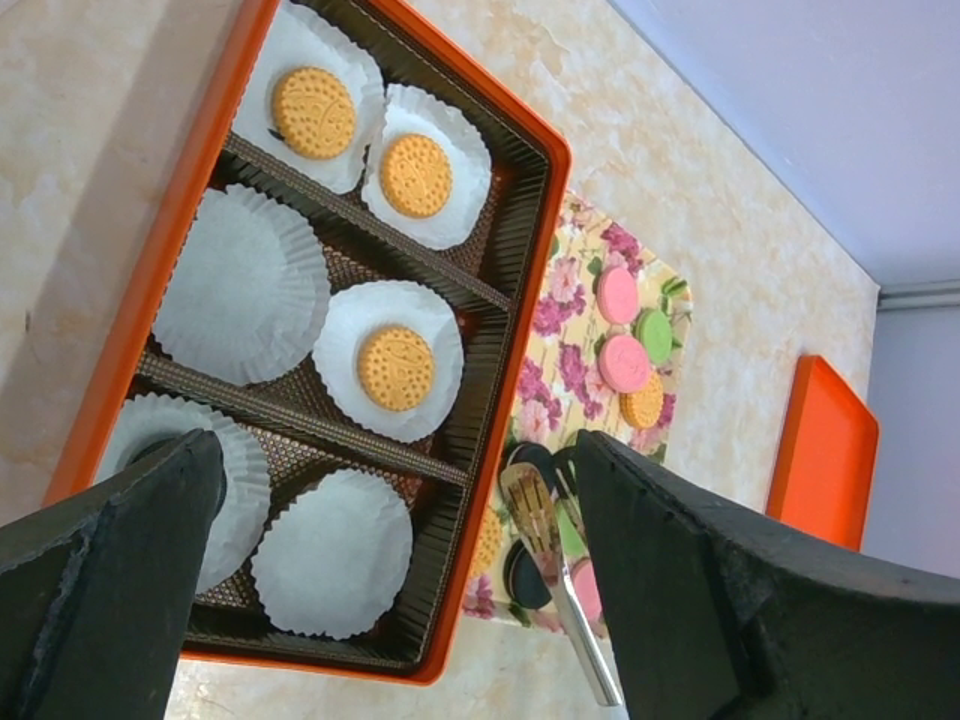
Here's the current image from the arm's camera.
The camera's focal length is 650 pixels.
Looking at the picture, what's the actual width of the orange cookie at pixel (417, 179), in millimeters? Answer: 47 millimeters.
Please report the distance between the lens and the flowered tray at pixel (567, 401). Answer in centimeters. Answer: 46.9 centimeters.
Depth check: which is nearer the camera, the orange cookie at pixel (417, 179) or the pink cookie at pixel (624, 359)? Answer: The orange cookie.
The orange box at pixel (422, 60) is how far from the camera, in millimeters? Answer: 350 millimeters.
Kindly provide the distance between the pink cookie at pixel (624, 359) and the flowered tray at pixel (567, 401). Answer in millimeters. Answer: 62 millimeters.
